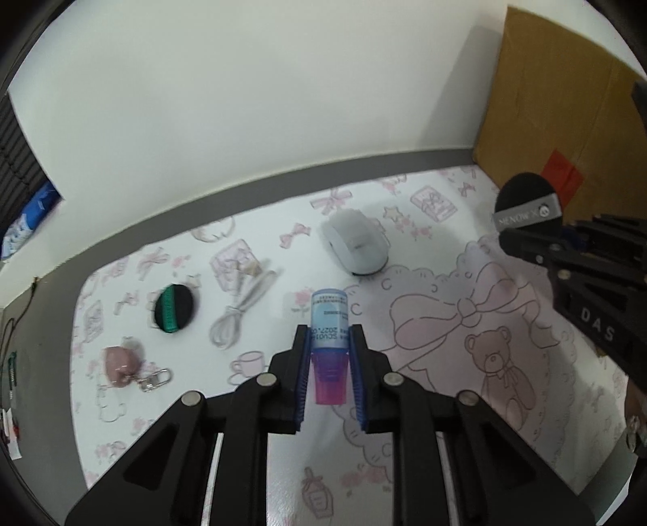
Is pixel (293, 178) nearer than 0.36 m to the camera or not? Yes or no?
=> yes
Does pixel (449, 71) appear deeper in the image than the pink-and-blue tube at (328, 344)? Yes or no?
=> yes
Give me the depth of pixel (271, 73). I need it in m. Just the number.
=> 0.163
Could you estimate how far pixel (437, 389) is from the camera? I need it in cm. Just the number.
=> 13.9
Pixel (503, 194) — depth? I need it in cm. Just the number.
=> 13.6
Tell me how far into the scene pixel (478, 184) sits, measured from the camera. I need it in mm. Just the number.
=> 241
